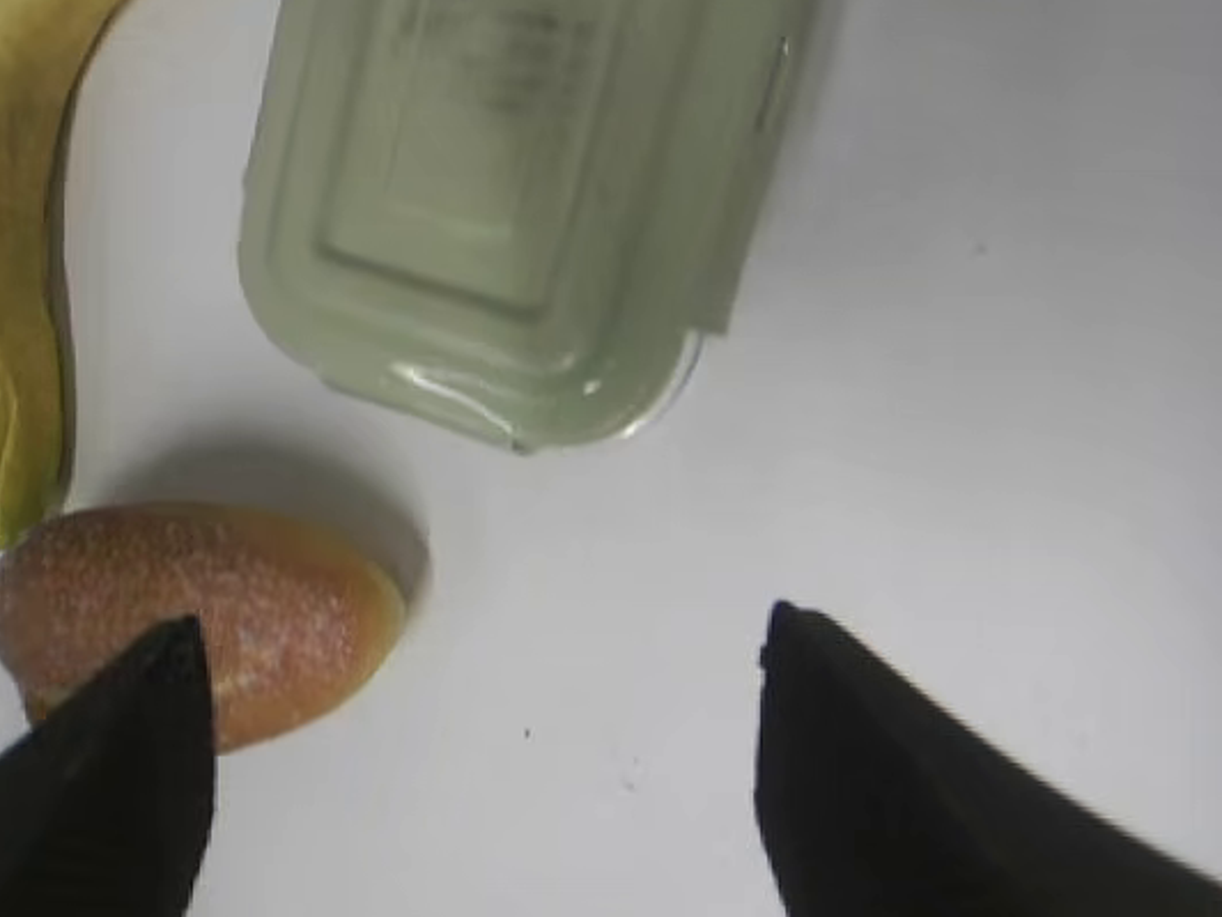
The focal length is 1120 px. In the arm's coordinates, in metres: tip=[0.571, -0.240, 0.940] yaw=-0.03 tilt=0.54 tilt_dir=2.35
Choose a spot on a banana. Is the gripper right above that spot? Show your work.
Banana: pixel (14, 17)
Spot straight below the gripper: (726, 531)
Gap right in the picture ~ -0.177 m
Gap up in the picture ~ 0.127 m
Picture right, in the arm's axes = (cos(yaw), sin(yaw)) = (cos(-0.03), sin(-0.03)) = (1.000, -0.030)
Picture up, in the arm's axes = (-sin(yaw), cos(yaw)) = (0.030, 1.000)
Move = gap right * picture right + gap up * picture up = -0.177 * (1.000, -0.030) + 0.127 * (0.030, 1.000) = (-0.173, 0.132) m
Target = tip + move = (0.571, -0.240) + (-0.173, 0.132) = (0.398, -0.108) m
Length of the move = sqrt((-0.173)**2 + 0.132**2) = 0.218 m
Lined up (within 0.02 m)? 0.218 >= 0.02, so no
